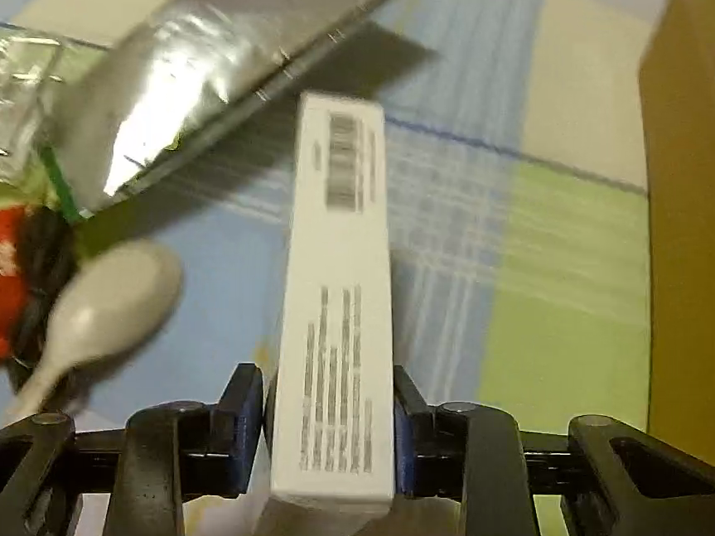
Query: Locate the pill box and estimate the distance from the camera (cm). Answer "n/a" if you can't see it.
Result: column 339, row 289, 12.7 centimeters
